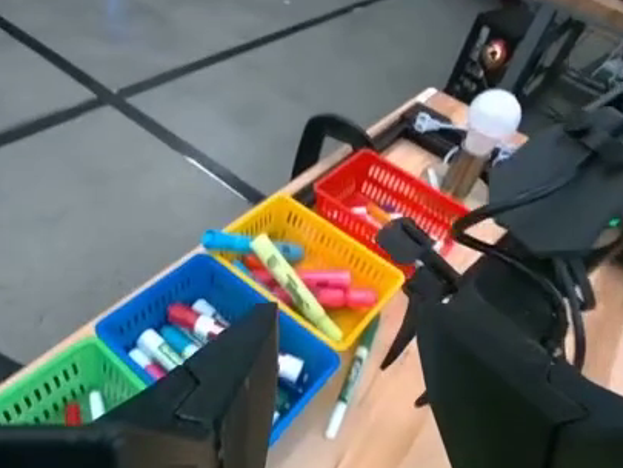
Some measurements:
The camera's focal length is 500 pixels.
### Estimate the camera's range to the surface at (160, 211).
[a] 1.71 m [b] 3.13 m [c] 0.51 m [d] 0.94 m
[a]

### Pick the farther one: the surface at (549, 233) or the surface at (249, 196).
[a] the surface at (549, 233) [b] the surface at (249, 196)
[b]

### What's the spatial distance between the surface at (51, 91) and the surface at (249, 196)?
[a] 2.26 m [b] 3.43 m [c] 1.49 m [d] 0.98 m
[d]

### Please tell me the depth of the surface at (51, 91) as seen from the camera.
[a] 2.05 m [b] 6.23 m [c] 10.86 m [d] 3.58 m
[a]

